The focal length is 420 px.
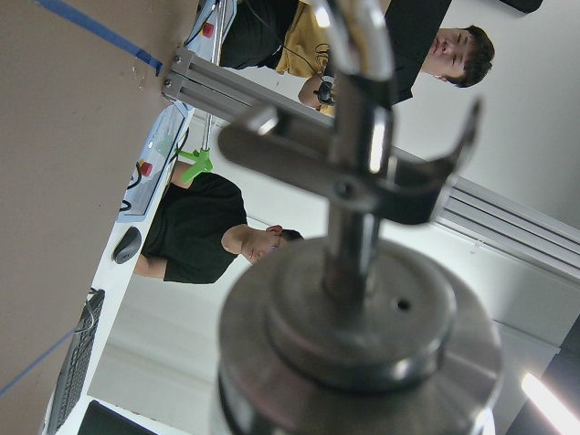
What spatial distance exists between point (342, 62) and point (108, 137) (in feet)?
1.383

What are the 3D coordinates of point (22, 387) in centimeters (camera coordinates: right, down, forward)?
(-33.3, 21.2, 52.5)

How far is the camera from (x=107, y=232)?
59.3 centimetres

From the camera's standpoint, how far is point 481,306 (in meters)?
0.139

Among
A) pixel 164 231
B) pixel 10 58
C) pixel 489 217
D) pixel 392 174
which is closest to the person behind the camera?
pixel 392 174

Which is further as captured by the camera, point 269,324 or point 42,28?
point 42,28

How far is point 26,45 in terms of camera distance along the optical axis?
27.5cm

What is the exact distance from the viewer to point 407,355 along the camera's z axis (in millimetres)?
116

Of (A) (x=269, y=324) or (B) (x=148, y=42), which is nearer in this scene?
(A) (x=269, y=324)

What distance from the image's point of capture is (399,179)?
0.420ft

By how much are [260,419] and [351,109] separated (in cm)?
8.7

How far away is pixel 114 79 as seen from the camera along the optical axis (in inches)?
16.65

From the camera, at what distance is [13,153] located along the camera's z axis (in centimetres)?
31.2

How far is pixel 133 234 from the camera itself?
109.9cm

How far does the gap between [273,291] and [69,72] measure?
11.78 inches

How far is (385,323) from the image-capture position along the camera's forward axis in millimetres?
126

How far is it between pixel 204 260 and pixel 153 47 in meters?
1.311

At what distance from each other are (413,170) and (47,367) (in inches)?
24.76

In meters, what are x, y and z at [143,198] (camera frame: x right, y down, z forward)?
(-0.342, -0.044, 0.989)

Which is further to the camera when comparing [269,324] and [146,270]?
[146,270]

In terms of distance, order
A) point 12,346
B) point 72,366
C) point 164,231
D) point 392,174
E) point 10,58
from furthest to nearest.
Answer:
point 164,231 → point 72,366 → point 12,346 → point 10,58 → point 392,174

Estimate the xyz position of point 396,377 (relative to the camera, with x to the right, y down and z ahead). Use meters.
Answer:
(0.029, 0.044, 0.115)

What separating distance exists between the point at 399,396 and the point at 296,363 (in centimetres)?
3.0
